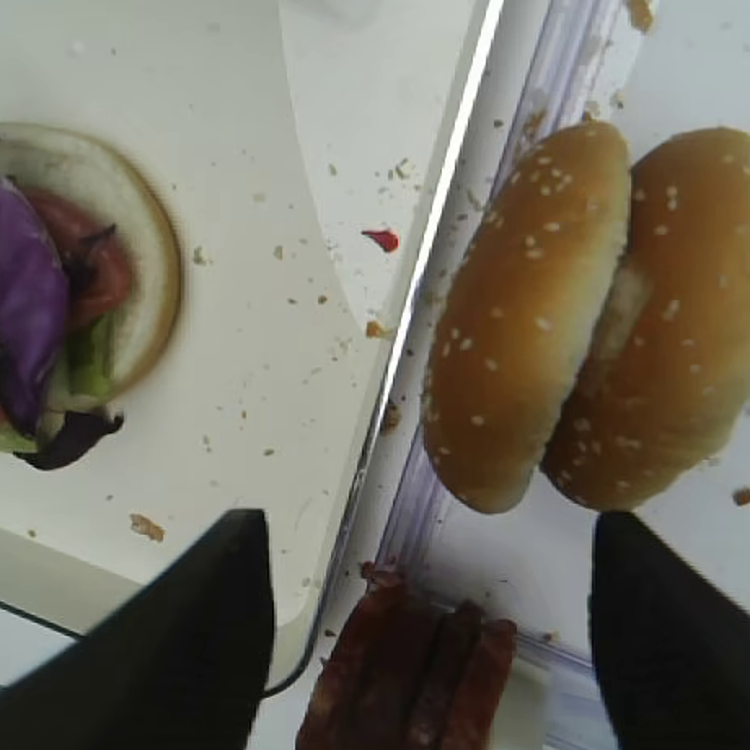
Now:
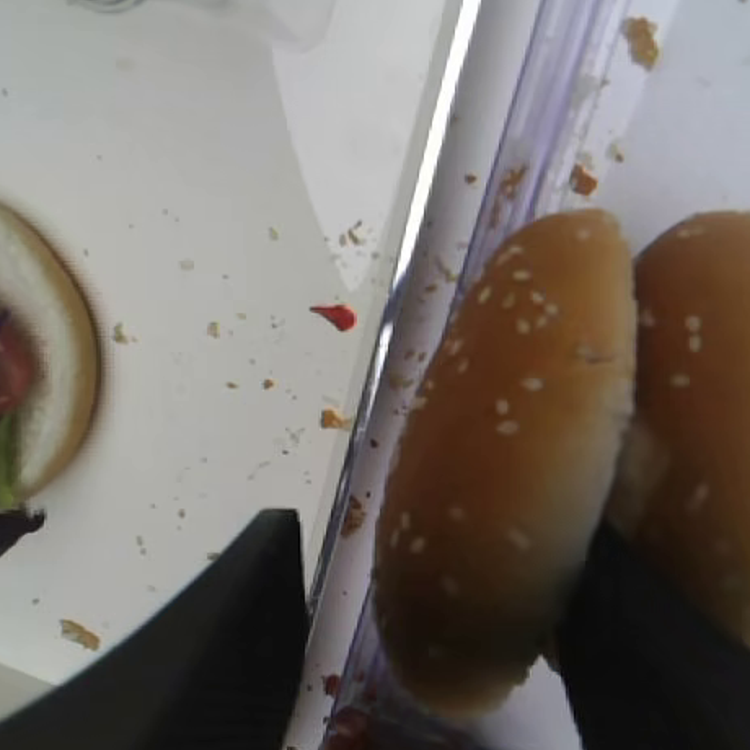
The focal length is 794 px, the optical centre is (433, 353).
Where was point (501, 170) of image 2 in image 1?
[523, 114]
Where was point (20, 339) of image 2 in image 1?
[121, 252]
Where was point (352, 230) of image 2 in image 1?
[399, 166]
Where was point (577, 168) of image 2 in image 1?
[586, 114]
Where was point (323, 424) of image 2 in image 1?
[368, 334]
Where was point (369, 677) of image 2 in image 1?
[399, 561]
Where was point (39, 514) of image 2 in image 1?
[119, 417]
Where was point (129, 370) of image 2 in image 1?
[205, 288]
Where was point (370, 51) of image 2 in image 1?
[419, 17]
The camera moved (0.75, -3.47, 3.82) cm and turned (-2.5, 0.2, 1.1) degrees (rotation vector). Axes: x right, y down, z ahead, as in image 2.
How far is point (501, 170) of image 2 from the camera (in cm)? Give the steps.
Match in image 1: (523, 114)
Lens distortion: small
With the camera's turn undone = (523, 114) rotated by (2.5, -0.2, -1.1) degrees = (516, 74)
Parallax in y = 74 - 170 = -96 px
Pixels from centre = 74 - 353 = -279 px
Depth = (focal length * move down - pixels from centre * move ahead) / parallax = (794 * (-3.47) - (-279) * 3.82) / (-96) = (-2755.18 - (-1065.78)) / (-96) = -1689.4 / (-96) = 17.6 cm
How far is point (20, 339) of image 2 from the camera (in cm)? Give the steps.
Match in image 1: (121, 252)
Lens distortion: small
With the camera's turn undone = (121, 252) rotated by (2.5, -0.2, -1.1) degrees = (114, 223)
Parallax in y = 223 - 339 = -116 px
Pixels from centre = 223 - 353 = -130 px
Depth = (focal length * move down - pixels from centre * move ahead) / parallax = (794 * (-3.47) - (-130) * 3.82) / (-116) = (-2755.18 - (-496.6)) / (-116) = -2258.58 / (-116) = 19.5 cm
